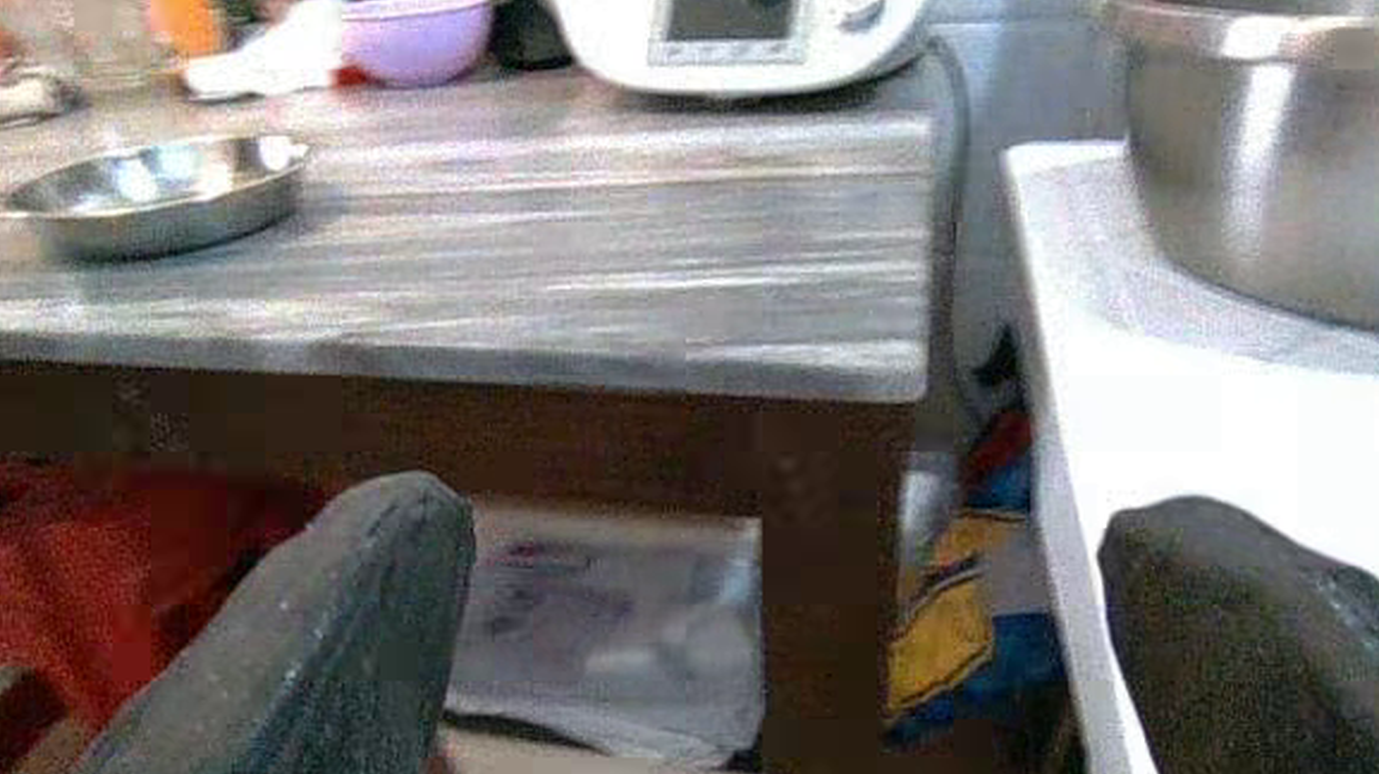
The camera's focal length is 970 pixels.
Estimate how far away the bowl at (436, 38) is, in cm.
80.7
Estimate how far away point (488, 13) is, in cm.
84.6
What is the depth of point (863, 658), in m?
0.443
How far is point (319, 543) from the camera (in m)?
0.080
